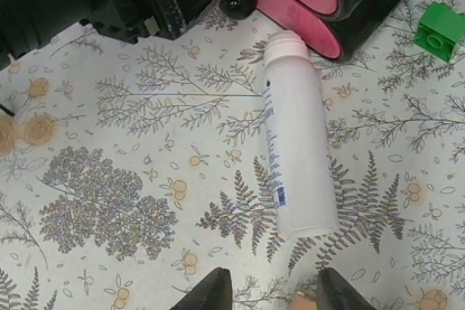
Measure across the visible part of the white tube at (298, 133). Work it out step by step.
True size ≈ 4.1 cm
Edges: (268, 137), (325, 130)
Size in the image = √((325 − 268)² + (137 − 130)²) = 57 px
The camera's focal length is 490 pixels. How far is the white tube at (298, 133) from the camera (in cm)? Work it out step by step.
Depth = focal length × true size / size in the image = 490 × 4.1 / 57 = 35.2 cm
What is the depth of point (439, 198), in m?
0.356
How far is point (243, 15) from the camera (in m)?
0.372
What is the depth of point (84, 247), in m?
0.395
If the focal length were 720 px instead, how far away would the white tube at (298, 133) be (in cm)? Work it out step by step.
Depth = focal length × true size / size in the image = 720 × 4.1 / 57 = 51.8 cm
